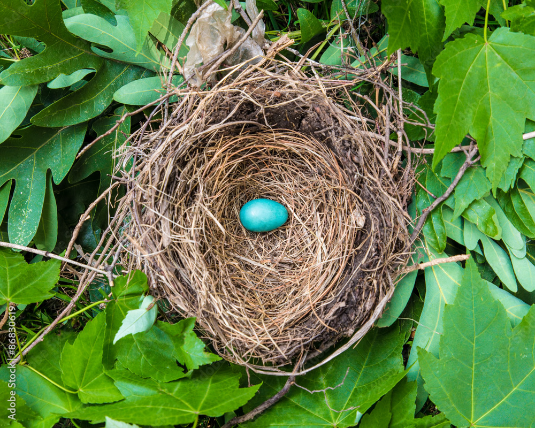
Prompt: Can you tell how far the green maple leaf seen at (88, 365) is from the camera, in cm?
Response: 26.2 cm

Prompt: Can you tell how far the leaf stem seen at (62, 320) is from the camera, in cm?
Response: 28.6 cm

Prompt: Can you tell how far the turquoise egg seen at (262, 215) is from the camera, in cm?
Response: 30.1 cm

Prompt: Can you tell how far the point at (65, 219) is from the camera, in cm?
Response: 31.7 cm

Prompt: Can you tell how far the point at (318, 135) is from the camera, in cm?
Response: 29.0 cm

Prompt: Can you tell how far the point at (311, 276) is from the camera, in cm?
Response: 29.5 cm

